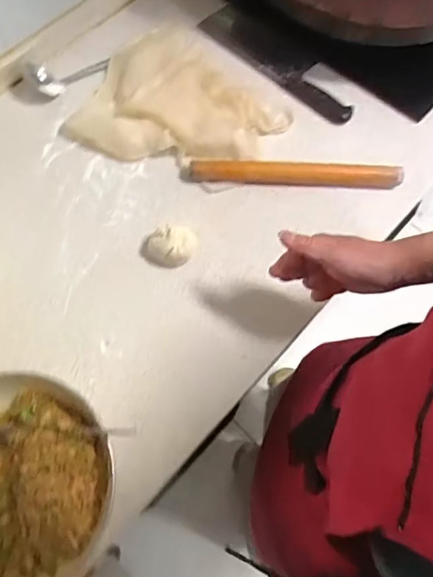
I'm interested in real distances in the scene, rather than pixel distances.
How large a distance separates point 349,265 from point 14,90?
1.738ft

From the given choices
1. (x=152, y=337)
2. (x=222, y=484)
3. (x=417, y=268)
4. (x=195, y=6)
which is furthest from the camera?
(x=222, y=484)

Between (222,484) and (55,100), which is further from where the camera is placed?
(222,484)

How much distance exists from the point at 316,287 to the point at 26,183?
46.0 cm

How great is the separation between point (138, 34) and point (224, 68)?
0.537ft

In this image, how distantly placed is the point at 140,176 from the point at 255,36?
31.8 cm

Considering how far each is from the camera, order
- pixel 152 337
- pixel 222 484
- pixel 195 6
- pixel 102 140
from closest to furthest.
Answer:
1. pixel 152 337
2. pixel 102 140
3. pixel 195 6
4. pixel 222 484

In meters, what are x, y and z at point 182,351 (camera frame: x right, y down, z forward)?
(-0.042, 0.073, 0.603)

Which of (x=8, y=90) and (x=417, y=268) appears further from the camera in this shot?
(x=8, y=90)

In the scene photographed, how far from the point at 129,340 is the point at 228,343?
0.119 metres

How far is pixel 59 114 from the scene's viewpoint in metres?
0.690

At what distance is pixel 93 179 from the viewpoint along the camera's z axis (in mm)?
673

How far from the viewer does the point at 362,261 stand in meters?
0.473

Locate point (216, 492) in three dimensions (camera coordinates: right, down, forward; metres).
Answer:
(-0.006, 0.482, 1.242)

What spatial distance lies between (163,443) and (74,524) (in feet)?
0.436

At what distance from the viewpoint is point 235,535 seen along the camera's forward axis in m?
1.192

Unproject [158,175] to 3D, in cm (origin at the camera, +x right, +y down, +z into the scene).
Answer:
(-8.0, -15.6, 66.7)

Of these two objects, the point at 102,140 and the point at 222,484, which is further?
the point at 222,484

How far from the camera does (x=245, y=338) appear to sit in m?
0.608

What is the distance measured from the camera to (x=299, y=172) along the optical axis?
26.16 inches

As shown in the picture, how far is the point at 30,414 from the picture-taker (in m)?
0.517

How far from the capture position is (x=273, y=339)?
60.8cm

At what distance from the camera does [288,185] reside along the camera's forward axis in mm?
675
